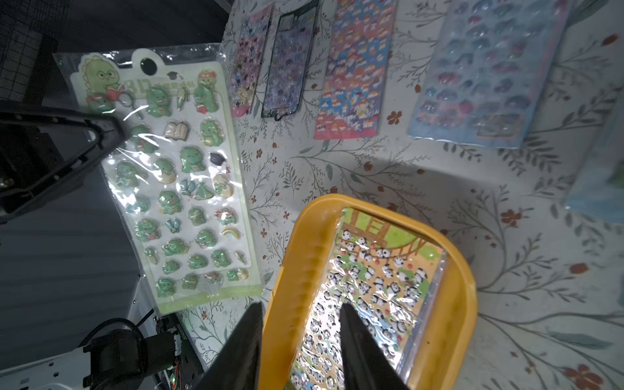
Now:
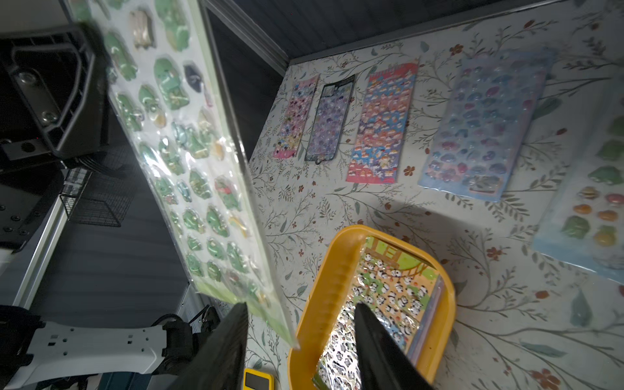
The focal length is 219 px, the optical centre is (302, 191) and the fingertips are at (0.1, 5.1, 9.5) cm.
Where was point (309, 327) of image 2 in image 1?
[277, 325]
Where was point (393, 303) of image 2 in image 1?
[381, 292]
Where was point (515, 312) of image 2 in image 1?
[541, 293]
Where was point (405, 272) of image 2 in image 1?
[396, 252]
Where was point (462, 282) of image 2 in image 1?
[468, 258]
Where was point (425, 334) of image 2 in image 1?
[423, 329]
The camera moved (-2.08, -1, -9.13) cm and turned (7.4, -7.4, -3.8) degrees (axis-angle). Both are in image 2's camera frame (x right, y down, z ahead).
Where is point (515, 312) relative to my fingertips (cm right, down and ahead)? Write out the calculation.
Same point in image 1: (541, 293)
Lens distortion: small
With the camera's turn undone = (541, 293) rotated by (-7.4, 7.4, 3.8) degrees = (630, 375)
Shift in x = 630 - 515 = 115 px
Pixels from centre = 630 - 302 = 328 px
Depth = (focal length × move right - pixels from centre × move ahead) / shift = (219 × (-2.08) - 328 × (-9.13)) / 115 = (-455.52 - (-2994.64)) / 115 = 2539.12 / 115 = 22.1 cm
Right of the camera ≈ 21.6 cm
Down from the camera ≈ 11.5 cm
Offset = (right, down, depth) - fingertips = (21.6, 11.5, 22.1) - (0.1, 5.1, 9.5) = (21.5, 6.4, 12.6) cm
Would the fingertips close on that exact spot? no
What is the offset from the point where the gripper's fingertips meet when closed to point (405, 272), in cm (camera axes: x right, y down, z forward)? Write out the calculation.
Same point in image 1: (396, 252)
Lens distortion: small
With the camera's turn undone = (396, 252) rotated by (-7.4, 7.4, 3.8) degrees = (432, 297)
Shift in x = 432 - 405 = 27 px
Pixels from centre = 432 - 302 = 130 px
Depth = (focal length × move right - pixels from centre × move ahead) / shift = (219 × (-2.08) - 130 × (-9.13)) / 27 = (-455.52 - (-1186.9)) / 27 = 731.38 / 27 = 27.1 cm
Right of the camera ≈ 12.9 cm
Down from the camera ≈ 9.4 cm
Offset = (right, down, depth) - fingertips = (12.9, 9.4, 27.1) - (0.1, 5.1, 9.5) = (12.8, 4.3, 17.6) cm
Would the fingertips close on that exact spot? no
